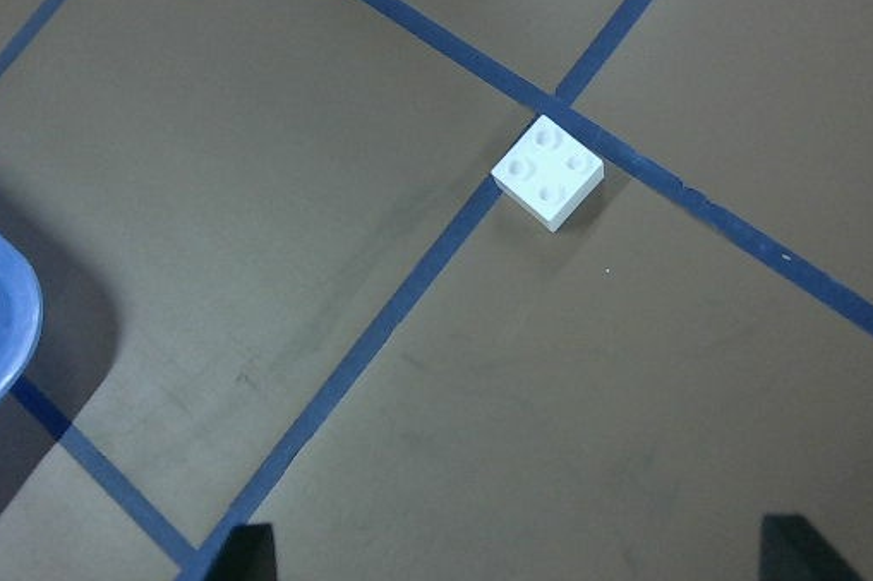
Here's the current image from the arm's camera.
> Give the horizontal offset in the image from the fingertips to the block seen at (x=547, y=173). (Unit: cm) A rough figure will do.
right 2
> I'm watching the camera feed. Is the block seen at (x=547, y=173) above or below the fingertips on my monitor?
above
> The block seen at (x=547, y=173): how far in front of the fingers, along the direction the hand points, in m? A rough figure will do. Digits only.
0.16
